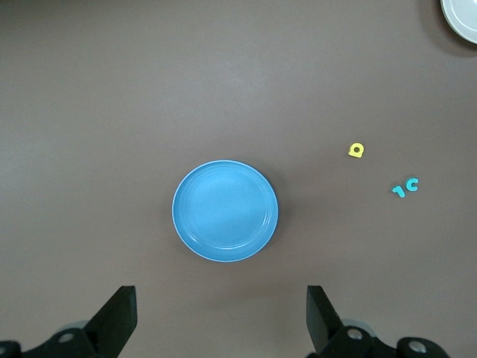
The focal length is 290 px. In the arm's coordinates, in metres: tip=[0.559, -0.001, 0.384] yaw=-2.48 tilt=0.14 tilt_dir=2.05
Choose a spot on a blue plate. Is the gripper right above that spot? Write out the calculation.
Blue plate: at (224, 204)
Spot straight below the gripper: (240, 170)
Error right in the picture: about -0.031 m
Error up in the picture: about -0.067 m
Picture right, in the arm's axes = (cos(yaw), sin(yaw)) = (cos(-2.48), sin(-2.48)) = (-0.789, -0.614)
Picture up, in the arm's axes = (-sin(yaw), cos(yaw)) = (0.614, -0.789)
Move = error right * picture right + error up * picture up = -0.031 * (-0.789, -0.614) + (-0.067) * (0.614, -0.789) = (-0.017, 0.072) m
Target = tip + move = (0.559, -0.001) + (-0.017, 0.072) = (0.542, 0.071) m
Length of the move = sqrt((-0.017)^2 + 0.072^2) = 0.074 m
Lined up (within 0.02 m)? 0.074 >= 0.02, so no
